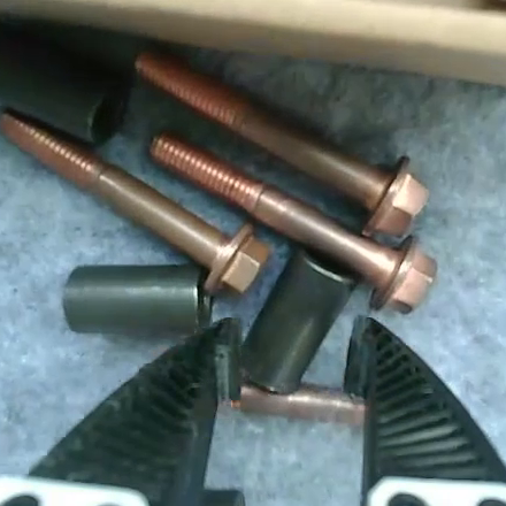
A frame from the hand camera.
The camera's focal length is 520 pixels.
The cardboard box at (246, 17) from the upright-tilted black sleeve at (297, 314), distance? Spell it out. Seven centimetres
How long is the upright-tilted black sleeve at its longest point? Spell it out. Four centimetres
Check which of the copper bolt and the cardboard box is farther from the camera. The copper bolt
